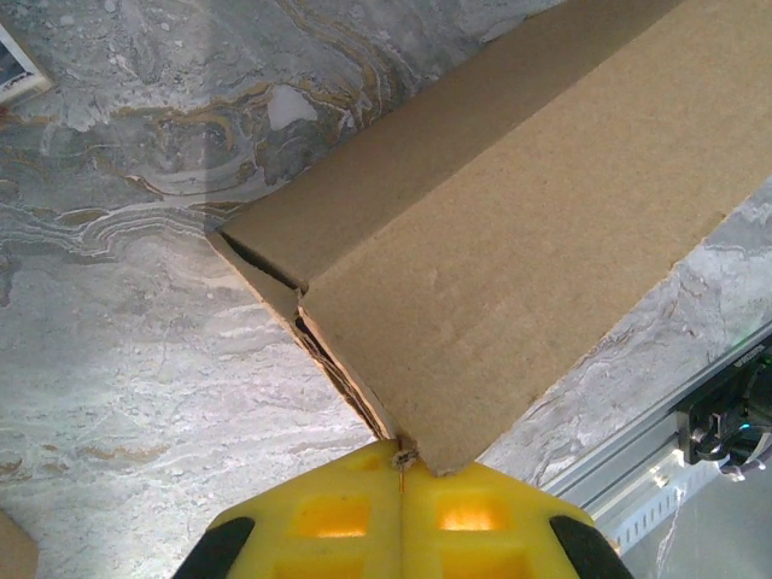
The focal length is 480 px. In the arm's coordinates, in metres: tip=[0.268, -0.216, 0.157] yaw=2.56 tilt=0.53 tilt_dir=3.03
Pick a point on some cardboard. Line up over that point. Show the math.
Cardboard: at (465, 247)
Spot straight below the gripper: (255, 306)
Gap right in the picture ≈ 0.012 m
Gap up in the picture ≈ 0.043 m
Picture right, in the arm's axes = (cos(yaw), sin(yaw)) = (cos(2.56), sin(2.56)) = (-0.836, 0.549)
Picture up, in the arm's axes = (-sin(yaw), cos(yaw)) = (-0.549, -0.836)
Move = gap right × picture right + gap up × picture up = 0.012 × (-0.836, 0.549) + 0.043 × (-0.549, -0.836) = (-0.034, -0.029) m
Goal = tip + move = (0.268, -0.216) + (-0.034, -0.029) = (0.234, -0.245) m
Distance to move = √((-0.034)² + (-0.029)²) = 0.045 m
Already lined up (within 0.02 m)? 0.045 ≥ 0.02, so no
